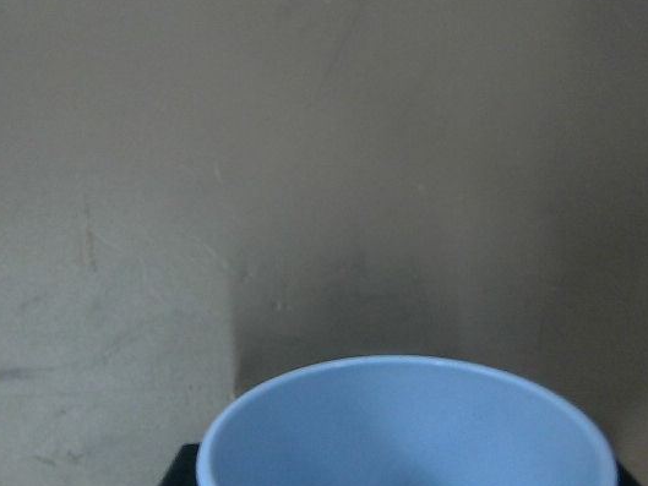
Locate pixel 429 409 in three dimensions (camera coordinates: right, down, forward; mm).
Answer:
(27, 43, 146)

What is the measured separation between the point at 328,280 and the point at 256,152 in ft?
0.126

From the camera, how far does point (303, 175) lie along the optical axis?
148 mm

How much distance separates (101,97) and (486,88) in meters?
0.098

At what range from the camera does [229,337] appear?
0.154m

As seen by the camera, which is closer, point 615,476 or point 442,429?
point 615,476

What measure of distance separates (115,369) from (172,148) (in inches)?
2.43

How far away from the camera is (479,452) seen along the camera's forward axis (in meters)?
0.143

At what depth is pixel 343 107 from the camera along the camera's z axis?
0.145 meters

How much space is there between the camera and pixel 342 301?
152mm

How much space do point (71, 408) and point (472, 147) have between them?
0.129m

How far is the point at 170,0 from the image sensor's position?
142 millimetres

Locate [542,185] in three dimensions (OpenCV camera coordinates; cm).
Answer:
(5.7, -1.5, 14.7)

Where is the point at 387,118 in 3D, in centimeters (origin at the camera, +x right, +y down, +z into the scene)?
(1.6, -3.2, 14.5)

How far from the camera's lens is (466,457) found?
0.144 m

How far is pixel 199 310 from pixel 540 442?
0.094 m

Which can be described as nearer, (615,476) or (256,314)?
(615,476)

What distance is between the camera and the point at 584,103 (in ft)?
0.471

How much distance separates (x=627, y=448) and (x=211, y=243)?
0.423 feet

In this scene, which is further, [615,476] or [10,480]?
[10,480]

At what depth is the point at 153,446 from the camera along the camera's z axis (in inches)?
6.26
